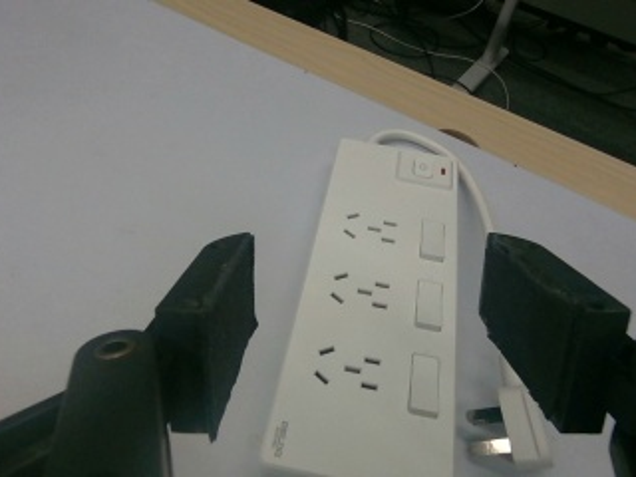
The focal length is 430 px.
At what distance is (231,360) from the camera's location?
0.265 ft

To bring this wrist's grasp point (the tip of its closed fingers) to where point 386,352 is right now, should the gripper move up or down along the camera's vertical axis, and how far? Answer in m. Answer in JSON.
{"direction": "down", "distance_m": 0.051}

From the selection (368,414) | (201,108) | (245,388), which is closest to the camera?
(368,414)

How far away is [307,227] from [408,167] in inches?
3.16

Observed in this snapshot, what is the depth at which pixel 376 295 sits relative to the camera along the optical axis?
0.776ft

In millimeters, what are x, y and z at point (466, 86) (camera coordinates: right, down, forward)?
(517, -530, 1487)

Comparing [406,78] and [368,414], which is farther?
[406,78]

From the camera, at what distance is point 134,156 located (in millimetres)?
322

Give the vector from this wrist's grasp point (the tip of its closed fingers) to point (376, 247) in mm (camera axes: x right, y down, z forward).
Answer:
(23, -1, 143)

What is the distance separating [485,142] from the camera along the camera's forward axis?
389mm

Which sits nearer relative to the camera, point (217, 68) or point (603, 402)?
point (603, 402)

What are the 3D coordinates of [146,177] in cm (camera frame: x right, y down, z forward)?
(-12.2, -4.3, 30.9)

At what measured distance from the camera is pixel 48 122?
0.34 meters

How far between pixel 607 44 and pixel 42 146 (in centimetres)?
215.3

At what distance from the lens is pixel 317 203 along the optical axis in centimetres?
30.5

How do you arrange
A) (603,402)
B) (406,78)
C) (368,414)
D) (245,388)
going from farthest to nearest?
(406,78)
(245,388)
(368,414)
(603,402)

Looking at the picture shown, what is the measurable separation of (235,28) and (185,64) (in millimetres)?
110

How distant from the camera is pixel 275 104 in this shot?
0.37 m

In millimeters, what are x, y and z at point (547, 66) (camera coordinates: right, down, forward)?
(893, -668, 1645)

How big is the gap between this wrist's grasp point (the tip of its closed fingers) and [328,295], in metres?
0.13

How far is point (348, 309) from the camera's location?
0.23 meters

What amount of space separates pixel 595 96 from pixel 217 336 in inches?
73.91

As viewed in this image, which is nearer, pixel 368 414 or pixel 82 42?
pixel 368 414

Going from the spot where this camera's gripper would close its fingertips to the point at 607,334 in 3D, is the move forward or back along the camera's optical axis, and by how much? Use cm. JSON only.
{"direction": "back", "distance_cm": 4.6}

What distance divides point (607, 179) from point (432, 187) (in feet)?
0.65

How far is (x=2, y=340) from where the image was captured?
235 millimetres

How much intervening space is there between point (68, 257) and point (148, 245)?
1.85 inches
